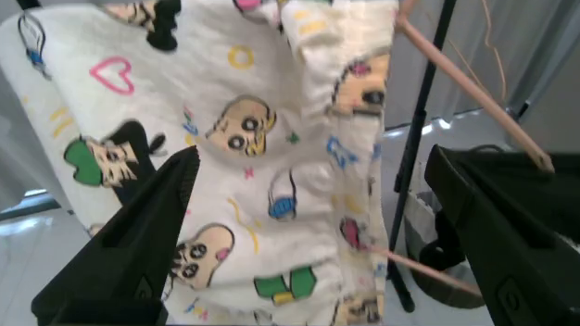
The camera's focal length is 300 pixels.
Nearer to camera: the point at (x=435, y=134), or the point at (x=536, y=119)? the point at (x=536, y=119)
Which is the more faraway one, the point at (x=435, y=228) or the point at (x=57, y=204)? the point at (x=57, y=204)
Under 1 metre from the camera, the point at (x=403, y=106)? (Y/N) N
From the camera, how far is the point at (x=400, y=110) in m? 1.78 metres
